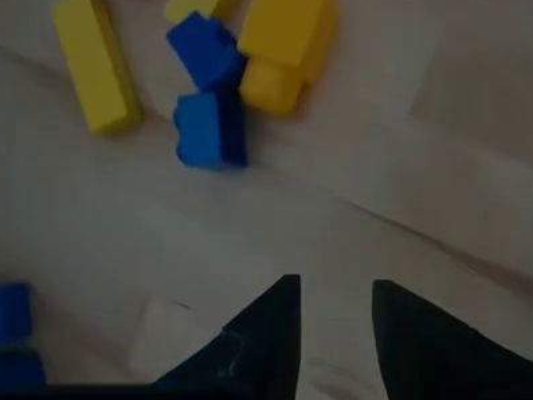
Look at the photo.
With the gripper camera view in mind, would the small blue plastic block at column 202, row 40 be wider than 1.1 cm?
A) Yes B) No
A
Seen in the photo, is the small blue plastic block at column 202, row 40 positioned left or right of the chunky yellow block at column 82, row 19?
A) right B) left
A
